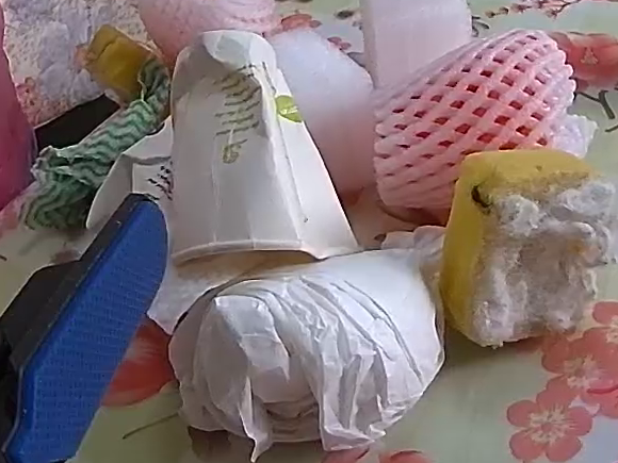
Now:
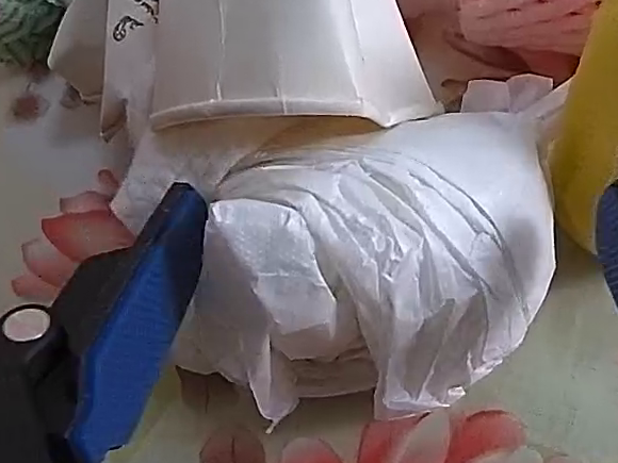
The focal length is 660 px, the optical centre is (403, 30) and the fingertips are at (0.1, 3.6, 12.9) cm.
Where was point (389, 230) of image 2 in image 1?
[316, 313]
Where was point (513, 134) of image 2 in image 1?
[402, 261]
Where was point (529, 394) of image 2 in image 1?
[436, 439]
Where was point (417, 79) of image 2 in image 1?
[344, 230]
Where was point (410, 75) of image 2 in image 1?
[339, 227]
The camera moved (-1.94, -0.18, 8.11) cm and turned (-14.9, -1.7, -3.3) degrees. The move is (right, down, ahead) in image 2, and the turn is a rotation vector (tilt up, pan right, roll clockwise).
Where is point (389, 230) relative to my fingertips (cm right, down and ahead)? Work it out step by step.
Match in image 1: (316, 313)
Lens distortion: too large to triangulate
Estimated depth ≈ 10.4 cm
Right of the camera = (x - centre x) * depth / focal length = (389 - 403) * 10.4 / 660 = -0.2 cm
Down from the camera = (y - centre y) * depth / focal length = (230 - 30) * 10.4 / 660 = 3.2 cm
From the fingertips = (right, down, depth) - fingertips = (-0.2, 3.2, 10.4) - (0.1, 3.6, 12.9) = (-0.3, -0.4, -2.5) cm
Between the fingers? maybe
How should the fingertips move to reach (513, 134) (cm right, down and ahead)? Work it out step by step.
Match in image 1: (402, 261)
Lens distortion: small
Corrected for the turn = (402, 261) rotated by (14.9, 1.7, 3.3) degrees = (413, 81)
Shift in x = 413 - 513 = -100 px
Pixels from centre = 413 - 403 = 10 px
Depth = (focal length * move right - pixels from centre * move ahead) / shift = (660 * (-1.94) - 10 * 8.11) / (-100) = (-1280.4 - 81.1) / (-100) = -1361.5 / (-100) = 13.6 cm
Right of the camera = (x - centre x) * depth / focal length = (513 - 403) * 13.6 / 660 = 2.3 cm
Down from the camera = (y - centre y) * depth / focal length = (134 - 30) * 13.6 / 660 = 2.1 cm
From the fingertips = (right, down, depth) - fingertips = (2.3, 2.1, 13.6) - (0.1, 3.6, 12.9) = (2.2, -1.5, 0.7) cm
Between the fingers? maybe
